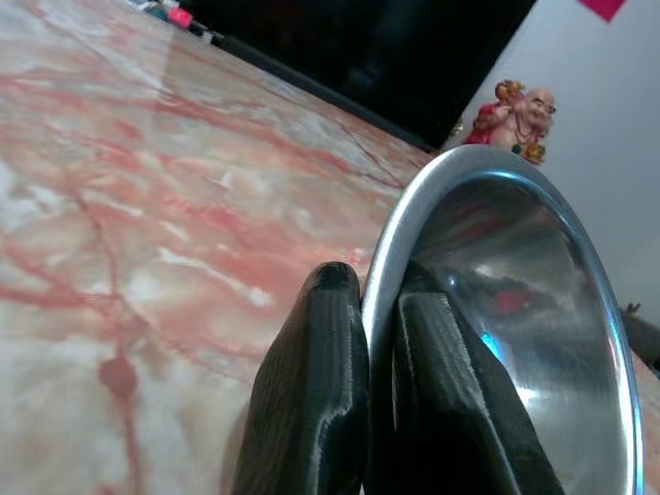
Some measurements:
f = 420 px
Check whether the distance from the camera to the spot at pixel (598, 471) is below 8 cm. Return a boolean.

false

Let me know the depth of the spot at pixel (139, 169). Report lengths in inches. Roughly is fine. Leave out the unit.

13

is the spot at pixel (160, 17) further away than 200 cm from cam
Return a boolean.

false

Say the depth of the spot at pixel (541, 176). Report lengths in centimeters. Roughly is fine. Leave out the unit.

14

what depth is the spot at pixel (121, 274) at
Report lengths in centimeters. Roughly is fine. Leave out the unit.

23

